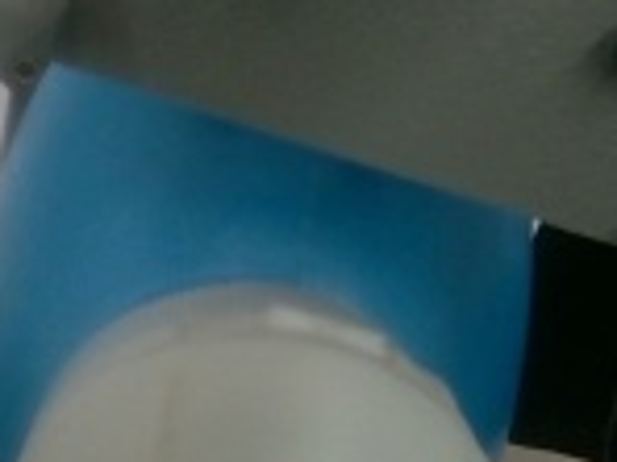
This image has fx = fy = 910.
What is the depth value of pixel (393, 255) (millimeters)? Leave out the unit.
77
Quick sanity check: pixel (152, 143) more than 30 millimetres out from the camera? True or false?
true
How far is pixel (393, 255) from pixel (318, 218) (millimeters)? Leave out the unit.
7
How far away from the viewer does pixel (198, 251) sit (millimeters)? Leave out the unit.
72
